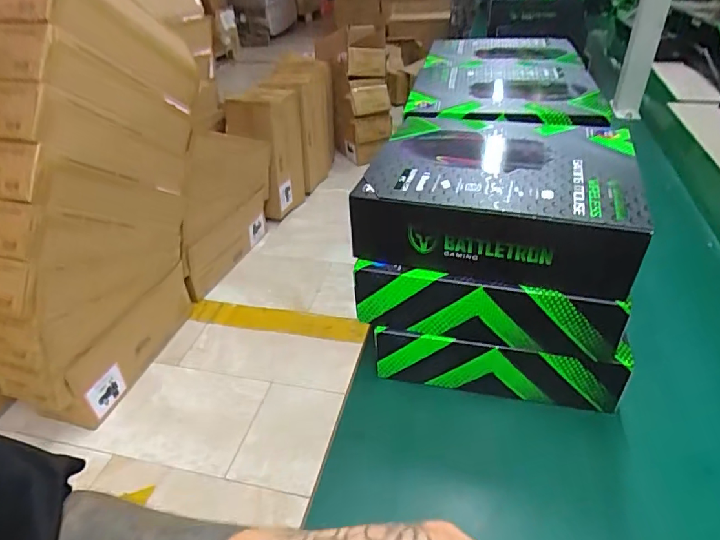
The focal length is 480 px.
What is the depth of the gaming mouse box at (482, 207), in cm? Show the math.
Edge pixels: (351, 191), (653, 229)
Physical span ≈ 23.0 cm
Apparent span = √((653 − 351)² + (229 − 191)²) = 304 px
Depth = focal length × physical span ÷ apparent span = 480 × 23.0 ÷ 304 = 36.3 cm
